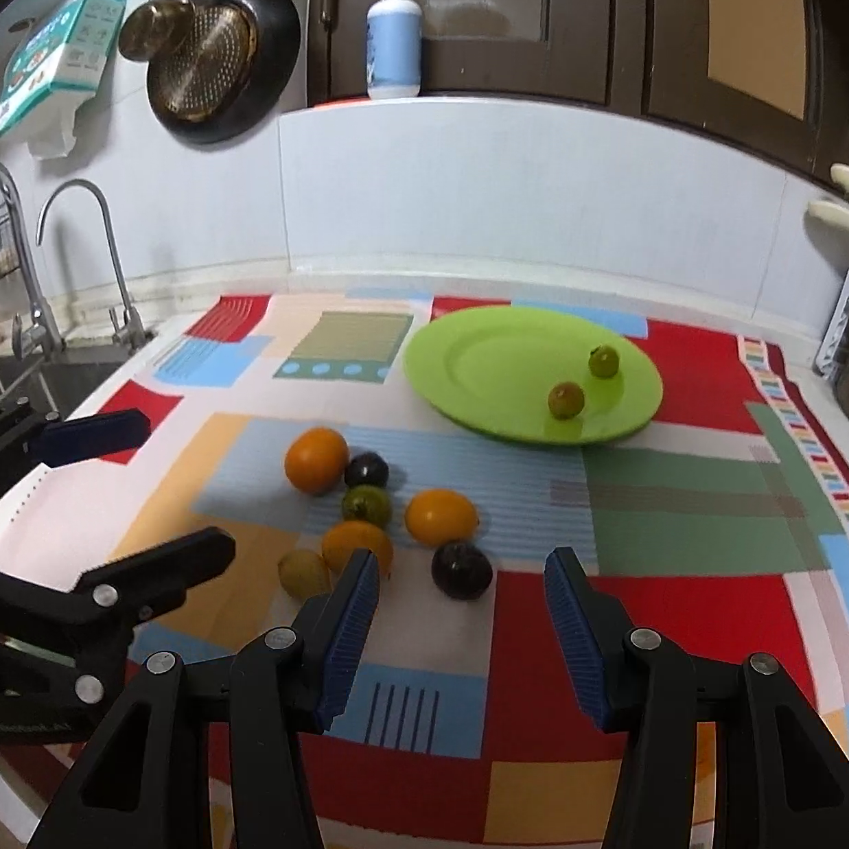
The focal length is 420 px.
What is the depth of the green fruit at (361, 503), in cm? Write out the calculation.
Actual span ≈ 2.6 cm
Opposite edges: (343, 499), (391, 510)
Apparent span = √((391 - 343)² + (510 - 499)²) = 49 px
Distance = focal length · actual span / apparent span = 420 · 2.6 / 49 = 22.3 cm
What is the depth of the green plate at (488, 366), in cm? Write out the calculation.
Actual span ≈ 21.3 cm
Opposite edges: (405, 355), (662, 395)
Apparent span = √((662 - 405)² + (395 - 355)²) = 260 px
Distance = focal length · actual span / apparent span = 420 · 21.3 / 260 = 34.4 cm
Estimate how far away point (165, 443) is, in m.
0.277
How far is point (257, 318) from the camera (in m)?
0.444
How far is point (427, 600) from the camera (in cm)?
19.9
